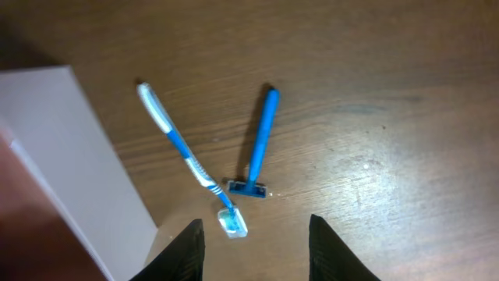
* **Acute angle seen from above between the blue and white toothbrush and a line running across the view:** 65 deg
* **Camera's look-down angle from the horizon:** 70 deg
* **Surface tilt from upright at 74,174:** 2 deg
